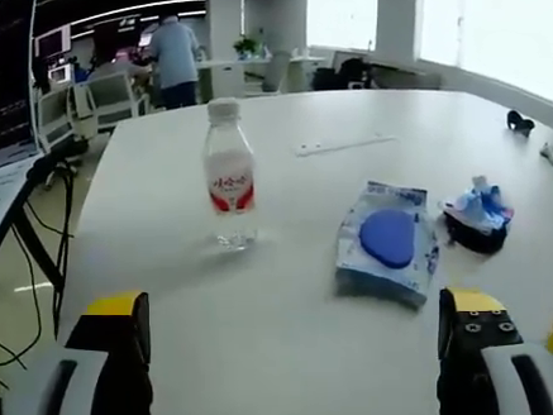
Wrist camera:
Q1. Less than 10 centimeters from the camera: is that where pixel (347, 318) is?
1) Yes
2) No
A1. 2

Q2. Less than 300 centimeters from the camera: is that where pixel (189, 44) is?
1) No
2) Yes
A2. 2

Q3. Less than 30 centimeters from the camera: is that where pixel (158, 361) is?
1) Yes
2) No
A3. 1

